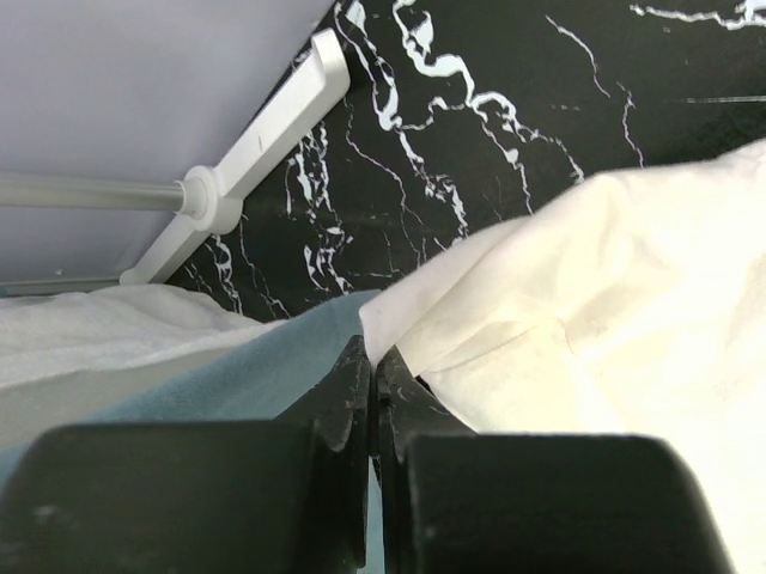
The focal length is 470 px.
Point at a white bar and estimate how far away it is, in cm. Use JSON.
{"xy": [22, 190], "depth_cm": 29.1}
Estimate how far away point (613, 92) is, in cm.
21.1
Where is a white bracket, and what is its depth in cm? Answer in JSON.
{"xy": [217, 190], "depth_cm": 38.3}
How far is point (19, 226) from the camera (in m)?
0.383
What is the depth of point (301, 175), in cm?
35.2
